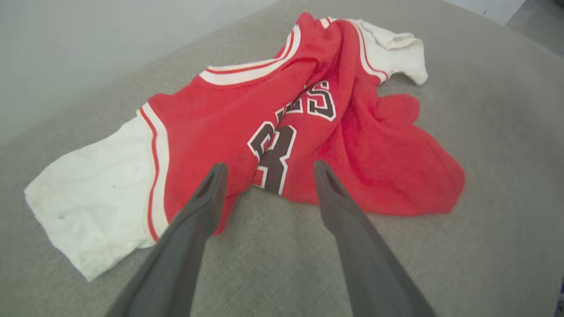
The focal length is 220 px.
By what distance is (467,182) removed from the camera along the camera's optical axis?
19.0 centimetres

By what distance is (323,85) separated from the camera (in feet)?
0.700

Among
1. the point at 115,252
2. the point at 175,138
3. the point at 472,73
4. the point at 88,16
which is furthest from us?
the point at 88,16

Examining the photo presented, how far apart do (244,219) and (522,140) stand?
0.990 feet

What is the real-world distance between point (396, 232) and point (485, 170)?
4.67 inches

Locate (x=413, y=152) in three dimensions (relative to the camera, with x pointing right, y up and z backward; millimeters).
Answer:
(99, 0, -161)

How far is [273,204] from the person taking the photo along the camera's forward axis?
6.82 inches

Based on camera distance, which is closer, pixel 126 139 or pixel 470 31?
pixel 126 139

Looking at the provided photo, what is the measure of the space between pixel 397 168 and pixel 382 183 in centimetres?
1.6

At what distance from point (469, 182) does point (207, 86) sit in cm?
27.0

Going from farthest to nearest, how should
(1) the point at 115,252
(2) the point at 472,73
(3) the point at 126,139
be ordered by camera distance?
(2) the point at 472,73 → (3) the point at 126,139 → (1) the point at 115,252

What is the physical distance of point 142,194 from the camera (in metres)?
0.165

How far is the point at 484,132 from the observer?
0.222 metres

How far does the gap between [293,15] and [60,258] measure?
0.423m

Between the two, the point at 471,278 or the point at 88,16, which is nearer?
the point at 471,278

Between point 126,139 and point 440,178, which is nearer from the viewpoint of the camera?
point 440,178

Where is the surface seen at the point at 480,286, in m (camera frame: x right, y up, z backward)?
(0.147, -0.099, -0.151)

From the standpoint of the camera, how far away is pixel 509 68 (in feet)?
0.935

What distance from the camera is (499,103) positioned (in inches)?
9.71

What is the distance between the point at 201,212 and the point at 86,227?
14.4 centimetres

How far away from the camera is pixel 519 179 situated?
19.7 cm

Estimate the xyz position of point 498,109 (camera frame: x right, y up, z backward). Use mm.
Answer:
(254, 50, -241)

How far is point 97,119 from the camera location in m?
0.239
